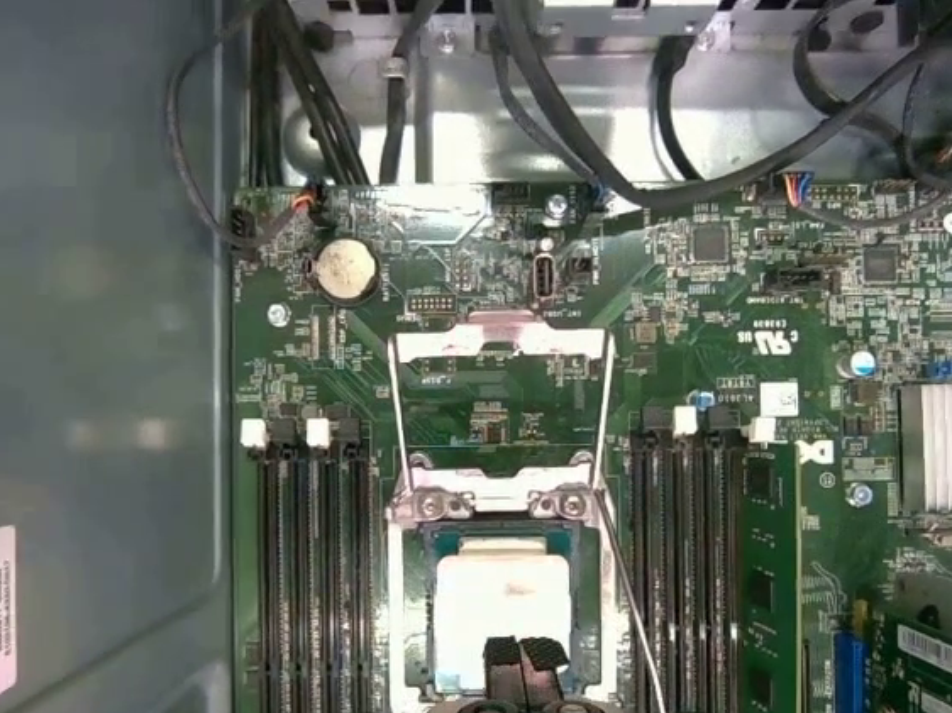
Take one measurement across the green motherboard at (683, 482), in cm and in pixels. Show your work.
True size ≈ 23.2 cm
Opposite edges: (234, 482), (940, 482)
Apparent size = 940 − 234 = 706 px
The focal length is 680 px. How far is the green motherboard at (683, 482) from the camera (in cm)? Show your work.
Distance from the camera = focal length × true size / apparent size = 680 × 23.2 / 706 = 22.3 cm
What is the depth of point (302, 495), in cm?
22.2
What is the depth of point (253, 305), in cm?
22.8
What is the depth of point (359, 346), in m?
0.227
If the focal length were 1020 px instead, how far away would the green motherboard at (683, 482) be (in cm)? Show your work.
Distance from the camera = focal length × true size / apparent size = 1020 × 23.2 / 706 = 33.5 cm
